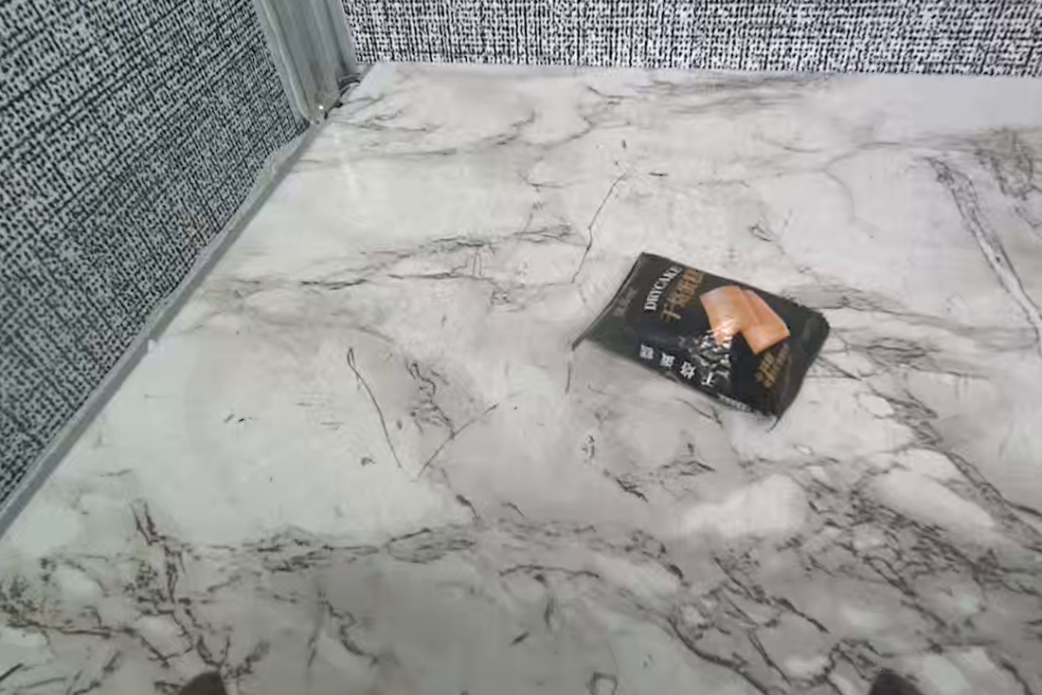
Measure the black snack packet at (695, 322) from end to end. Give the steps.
True size ~ 7.0 cm
Edge pixels: (620, 289), (804, 372)
Size in the image = sqrt((804 - 620)**2 + (372 - 289)**2) = 202 px
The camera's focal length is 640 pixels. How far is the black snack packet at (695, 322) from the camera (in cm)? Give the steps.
Depth = focal length * true size / size in the image = 640 * 7.0 / 202 = 22.2 cm
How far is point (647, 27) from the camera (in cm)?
40.6
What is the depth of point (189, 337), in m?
0.26
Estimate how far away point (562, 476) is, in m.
0.21
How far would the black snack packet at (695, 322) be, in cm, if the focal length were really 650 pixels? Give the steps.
Depth = focal length * true size / size in the image = 650 * 7.0 / 202 = 22.5 cm
